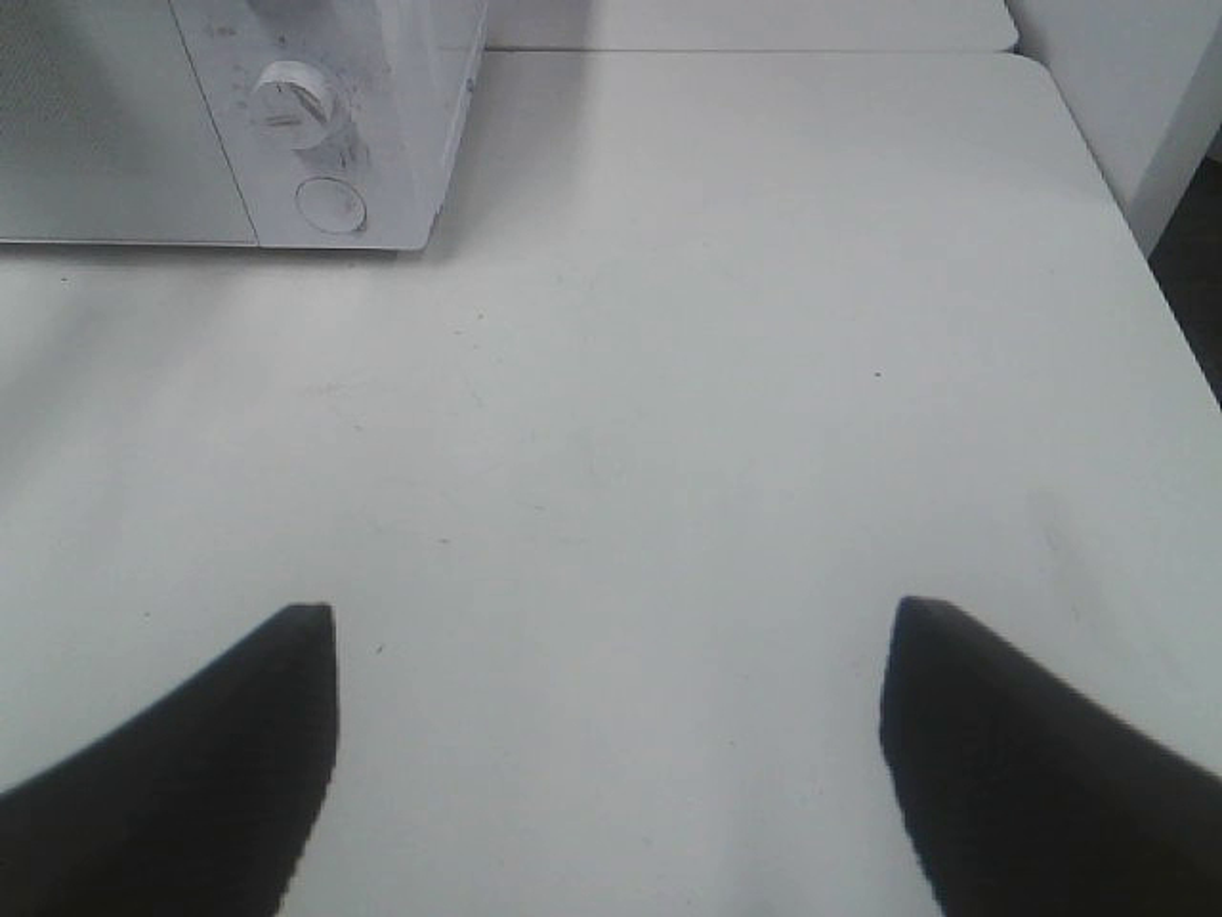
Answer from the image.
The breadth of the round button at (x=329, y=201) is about 3.5 cm.
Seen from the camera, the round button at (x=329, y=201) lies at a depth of 50.0 cm.
